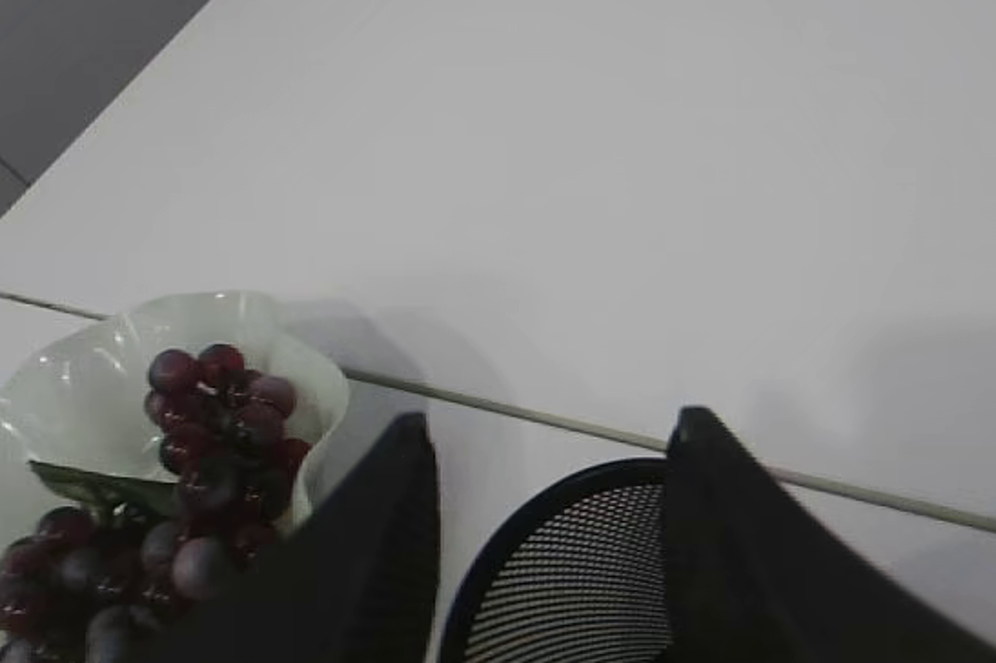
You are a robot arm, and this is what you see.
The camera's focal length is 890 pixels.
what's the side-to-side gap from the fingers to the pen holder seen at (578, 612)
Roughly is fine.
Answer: 9 mm right.
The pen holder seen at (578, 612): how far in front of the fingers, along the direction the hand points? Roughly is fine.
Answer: 66 mm.
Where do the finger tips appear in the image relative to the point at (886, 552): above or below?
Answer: Above.
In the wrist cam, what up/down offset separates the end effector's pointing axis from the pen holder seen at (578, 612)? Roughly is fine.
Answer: 102 mm down.
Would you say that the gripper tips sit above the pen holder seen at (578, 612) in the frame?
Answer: Yes.
